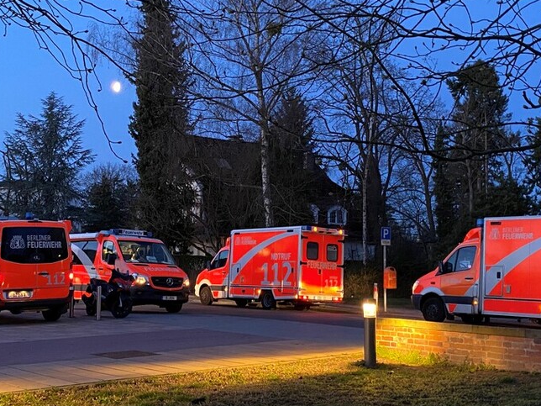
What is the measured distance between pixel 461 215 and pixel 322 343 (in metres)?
23.4

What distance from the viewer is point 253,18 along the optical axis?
24.7ft

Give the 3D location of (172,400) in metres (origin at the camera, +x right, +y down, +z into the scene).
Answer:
(-1.06, 2.14, 8.08)

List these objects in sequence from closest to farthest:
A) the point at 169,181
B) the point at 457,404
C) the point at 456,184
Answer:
1. the point at 457,404
2. the point at 169,181
3. the point at 456,184

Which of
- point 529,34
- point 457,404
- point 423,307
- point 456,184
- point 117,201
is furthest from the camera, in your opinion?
point 117,201

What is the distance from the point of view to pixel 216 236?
1537 inches

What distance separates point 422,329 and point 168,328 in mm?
8484

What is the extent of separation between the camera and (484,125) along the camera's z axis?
5364 mm

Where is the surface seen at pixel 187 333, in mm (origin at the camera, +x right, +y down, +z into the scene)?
(-1863, 2930, 16803)

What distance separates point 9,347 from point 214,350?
377 cm

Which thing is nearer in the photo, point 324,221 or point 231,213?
point 231,213

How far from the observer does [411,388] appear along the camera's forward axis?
8.65 m

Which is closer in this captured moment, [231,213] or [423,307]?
[423,307]

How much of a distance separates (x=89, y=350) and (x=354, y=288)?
21.5 meters

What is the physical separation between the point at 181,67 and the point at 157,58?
21cm

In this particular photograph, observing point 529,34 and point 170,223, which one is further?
point 170,223

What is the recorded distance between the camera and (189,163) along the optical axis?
35.8 meters

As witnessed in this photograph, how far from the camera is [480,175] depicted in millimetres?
34004

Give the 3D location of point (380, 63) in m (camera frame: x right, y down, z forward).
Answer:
(0.72, -0.91, 4.90)

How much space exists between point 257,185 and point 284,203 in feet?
7.38

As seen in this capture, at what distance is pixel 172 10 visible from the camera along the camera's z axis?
5.31 metres

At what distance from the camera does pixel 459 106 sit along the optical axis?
7.27m

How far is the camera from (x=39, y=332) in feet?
54.7
